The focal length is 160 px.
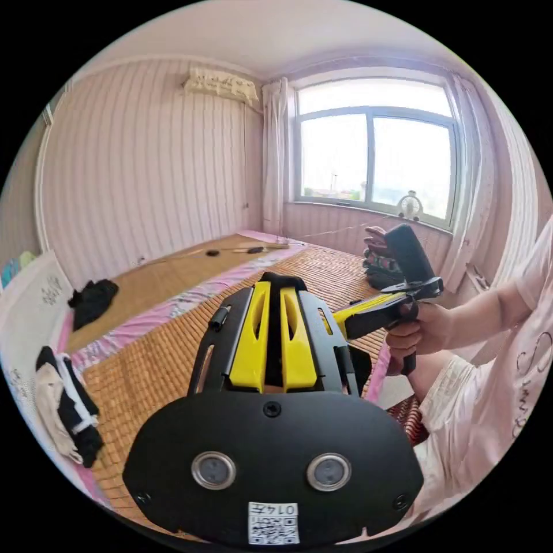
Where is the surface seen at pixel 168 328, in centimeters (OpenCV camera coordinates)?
(-54.6, 25.5, 68.6)

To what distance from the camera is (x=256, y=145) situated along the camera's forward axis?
6.508 ft

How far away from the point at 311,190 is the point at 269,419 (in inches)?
107.10

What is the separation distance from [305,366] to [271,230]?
2.65 metres

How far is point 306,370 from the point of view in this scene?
0.207ft

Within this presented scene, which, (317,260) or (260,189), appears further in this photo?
(260,189)

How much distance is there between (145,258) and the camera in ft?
4.94

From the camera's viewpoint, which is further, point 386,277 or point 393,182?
point 393,182

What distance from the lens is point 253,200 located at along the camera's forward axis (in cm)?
240.1

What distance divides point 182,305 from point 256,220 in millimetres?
2050

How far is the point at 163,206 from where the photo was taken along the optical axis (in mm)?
1493

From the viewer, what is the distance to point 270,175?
81.68 inches

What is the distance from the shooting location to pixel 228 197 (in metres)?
2.08

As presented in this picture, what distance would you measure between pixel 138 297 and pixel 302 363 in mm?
1307

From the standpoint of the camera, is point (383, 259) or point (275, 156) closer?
point (383, 259)

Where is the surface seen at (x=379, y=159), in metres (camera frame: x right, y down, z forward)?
(1.358, -1.572, 1.561)

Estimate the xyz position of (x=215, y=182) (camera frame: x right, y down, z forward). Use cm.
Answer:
(-79.5, -123.6, 183.9)

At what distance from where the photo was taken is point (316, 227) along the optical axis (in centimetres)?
225.3

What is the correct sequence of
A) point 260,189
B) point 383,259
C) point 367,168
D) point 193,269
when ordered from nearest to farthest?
1. point 383,259
2. point 193,269
3. point 367,168
4. point 260,189

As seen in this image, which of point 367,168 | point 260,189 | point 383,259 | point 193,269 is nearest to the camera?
point 383,259

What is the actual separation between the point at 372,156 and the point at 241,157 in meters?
1.79

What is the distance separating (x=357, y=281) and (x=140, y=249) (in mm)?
2173

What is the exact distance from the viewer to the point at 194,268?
130.6 centimetres
